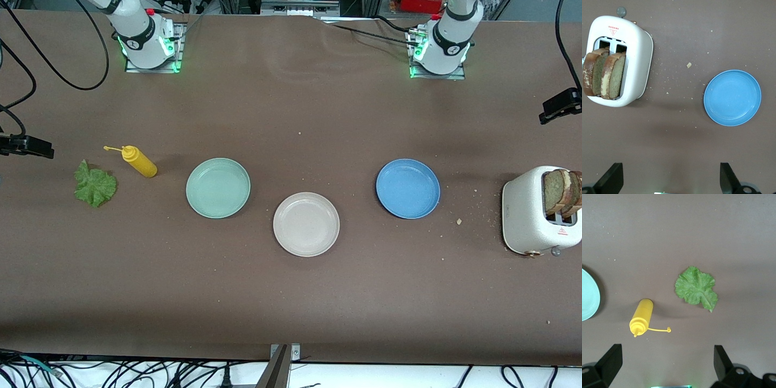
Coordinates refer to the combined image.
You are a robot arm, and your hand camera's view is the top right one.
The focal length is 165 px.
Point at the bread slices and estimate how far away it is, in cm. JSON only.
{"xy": [603, 74], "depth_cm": 34.1}
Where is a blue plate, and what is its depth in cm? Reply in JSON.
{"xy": [732, 98], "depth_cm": 58.4}
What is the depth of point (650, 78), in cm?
57.1
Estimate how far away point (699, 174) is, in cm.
66.2
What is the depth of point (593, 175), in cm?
66.4
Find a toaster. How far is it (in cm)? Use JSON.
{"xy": [636, 59], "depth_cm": 40.7}
